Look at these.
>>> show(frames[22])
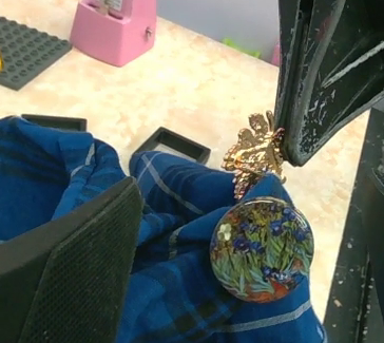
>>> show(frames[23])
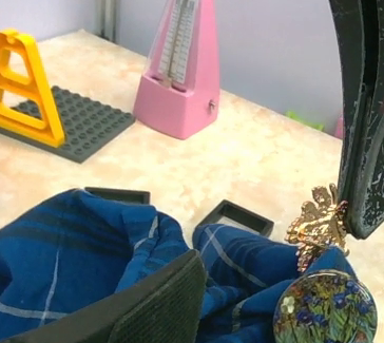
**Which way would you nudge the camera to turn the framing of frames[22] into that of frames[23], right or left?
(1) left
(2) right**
1

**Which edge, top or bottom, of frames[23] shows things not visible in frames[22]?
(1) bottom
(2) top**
2

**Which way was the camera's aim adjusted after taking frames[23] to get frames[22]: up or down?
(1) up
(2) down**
2

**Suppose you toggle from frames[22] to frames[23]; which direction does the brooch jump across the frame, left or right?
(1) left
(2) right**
2

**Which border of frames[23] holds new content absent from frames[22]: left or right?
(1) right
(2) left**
2

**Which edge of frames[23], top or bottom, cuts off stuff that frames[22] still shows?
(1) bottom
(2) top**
1

